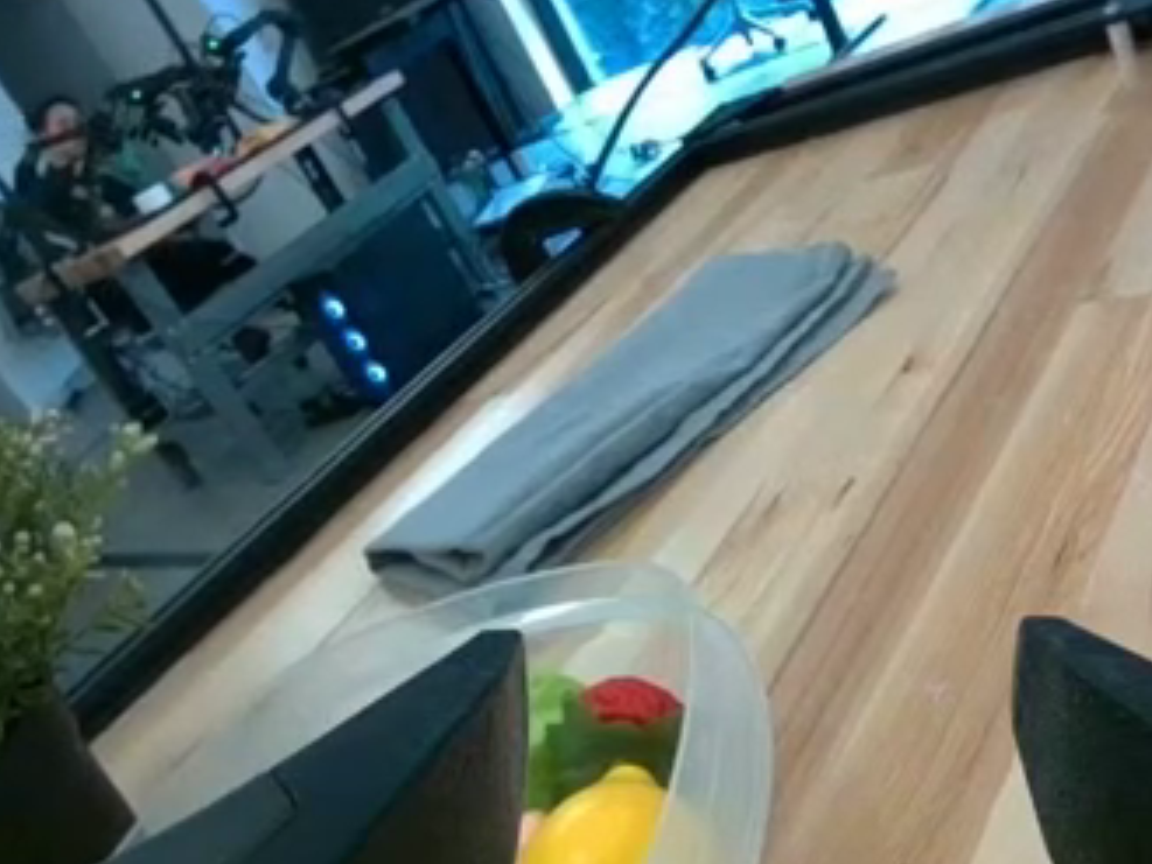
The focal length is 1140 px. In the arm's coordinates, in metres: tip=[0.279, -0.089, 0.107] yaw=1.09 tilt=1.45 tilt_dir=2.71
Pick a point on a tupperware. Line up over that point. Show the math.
Tupperware: pixel (593, 799)
Where the gripper would land: below the picture
Gap right in the picture ≈ -0.064 m
Gap up in the picture ≈ 0.092 m
Picture right, in the arm's axes = (cos(yaw), sin(yaw)) = (cos(1.09), sin(1.09)) = (0.462, 0.887)
Picture up, in the arm's axes = (-sin(yaw), cos(yaw)) = (-0.887, 0.462)
Move = gap right · picture right + gap up · picture up = -0.064 · (0.462, 0.887) + 0.092 · (-0.887, 0.462) = (-0.111, -0.014) m
New position = tip + move = (0.279, -0.089) + (-0.111, -0.014) = (0.168, -0.103) m
Length of the move = √((-0.111)² + (-0.014)²) = 0.112 m
Lined up before the move (within 0.02 m)? 0.112 ≥ 0.02, so no
